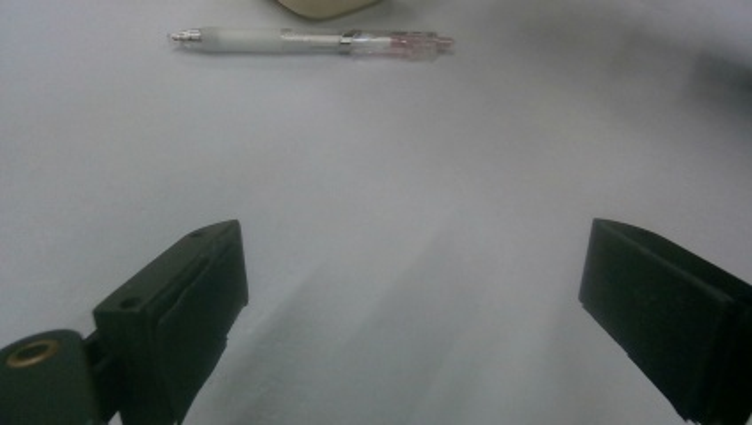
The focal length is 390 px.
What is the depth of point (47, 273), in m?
0.121
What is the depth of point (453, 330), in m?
0.130
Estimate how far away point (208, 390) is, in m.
0.109
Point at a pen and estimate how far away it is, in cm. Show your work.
Location: (408, 45)
Edge pixels: (169, 37), (451, 47)
Span in pixels = √((451 − 169)² + (47 − 37)²) = 282 px
Real span ≈ 15.2 cm
Distance = focal length × real span ÷ span in pixels = 390 × 15.2 ÷ 282 = 21.0 cm
